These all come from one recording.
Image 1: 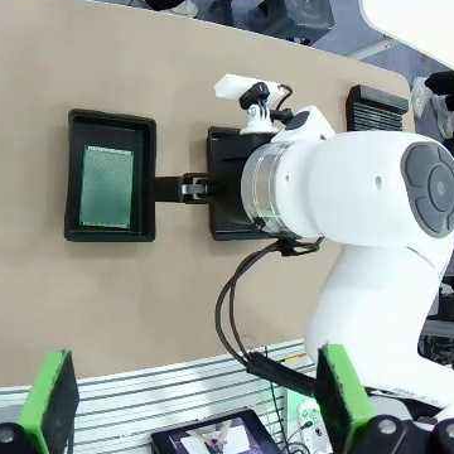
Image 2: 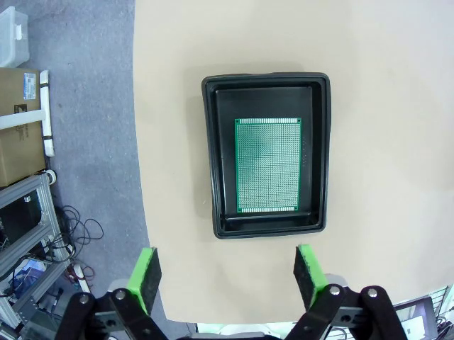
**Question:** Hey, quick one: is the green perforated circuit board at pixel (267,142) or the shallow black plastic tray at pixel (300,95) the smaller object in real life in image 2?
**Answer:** The green perforated circuit board.

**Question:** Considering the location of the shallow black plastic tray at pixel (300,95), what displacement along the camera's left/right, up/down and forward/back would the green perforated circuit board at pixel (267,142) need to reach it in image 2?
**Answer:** 0.038 m right, 0.054 m up, 0.018 m back.

